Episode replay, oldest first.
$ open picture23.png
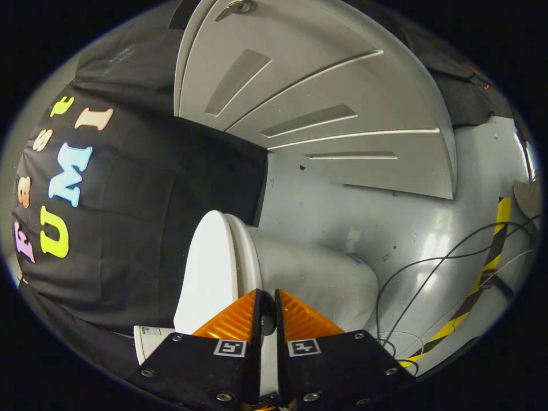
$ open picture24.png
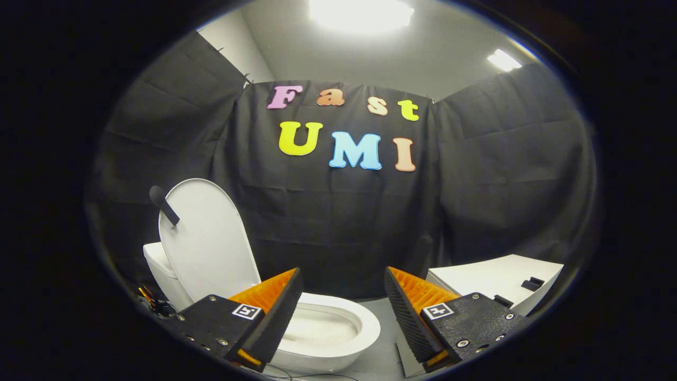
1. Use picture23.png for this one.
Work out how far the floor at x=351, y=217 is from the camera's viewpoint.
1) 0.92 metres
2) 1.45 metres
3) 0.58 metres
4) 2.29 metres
3
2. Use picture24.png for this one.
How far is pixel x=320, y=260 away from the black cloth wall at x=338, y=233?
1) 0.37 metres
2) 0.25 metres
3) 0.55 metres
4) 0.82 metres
2
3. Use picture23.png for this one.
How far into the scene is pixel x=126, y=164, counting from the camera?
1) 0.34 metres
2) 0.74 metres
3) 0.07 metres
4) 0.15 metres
2
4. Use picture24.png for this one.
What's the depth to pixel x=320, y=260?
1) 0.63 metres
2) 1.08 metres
2
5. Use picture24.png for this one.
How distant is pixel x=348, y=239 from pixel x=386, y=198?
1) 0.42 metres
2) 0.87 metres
1
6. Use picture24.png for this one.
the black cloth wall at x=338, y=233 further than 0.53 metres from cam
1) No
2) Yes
2
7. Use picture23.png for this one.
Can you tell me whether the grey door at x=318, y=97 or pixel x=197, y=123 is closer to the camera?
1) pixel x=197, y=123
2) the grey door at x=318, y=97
2
